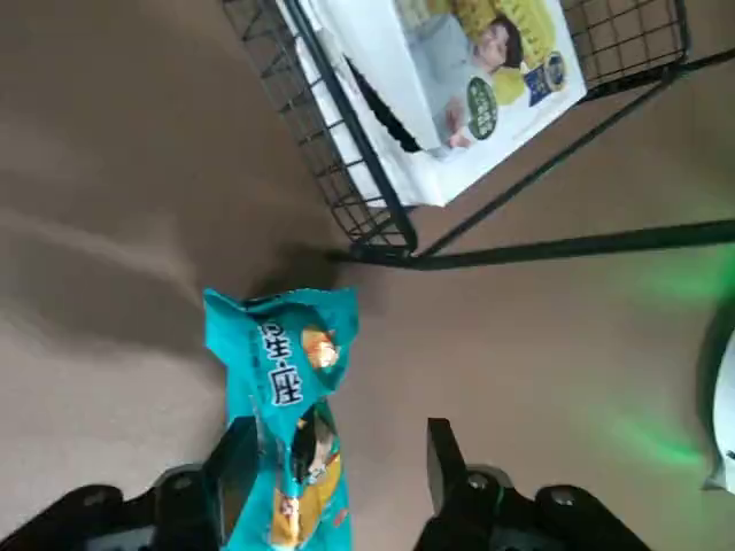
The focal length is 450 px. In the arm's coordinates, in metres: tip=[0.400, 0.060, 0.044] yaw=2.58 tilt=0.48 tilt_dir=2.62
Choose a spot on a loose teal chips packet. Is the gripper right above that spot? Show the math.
Loose teal chips packet: at (287, 403)
Where the gripper would land: (308, 398)
Error right in the image ≈ -0.027 m
Error up in the image ≈ 0.023 m
Image right, in the arm's axes = (cos(yaw), sin(yaw)) = (cos(2.58), sin(2.58)) = (-0.846, 0.533)
Image up, in the arm's axes = (-sin(yaw), cos(yaw)) = (-0.533, -0.846)
Move = error right * image right + error up * image up = -0.027 * (-0.846, 0.533) + 0.023 * (-0.533, -0.846) = (0.011, -0.034) m
New position = tip + move = (0.400, 0.060) + (0.011, -0.034) = (0.411, 0.026) m
Length of the move = sqrt(0.011^2 + (-0.034)^2) = 0.036 m
Lined up (within 0.02 m)? 0.036 >= 0.02, so no
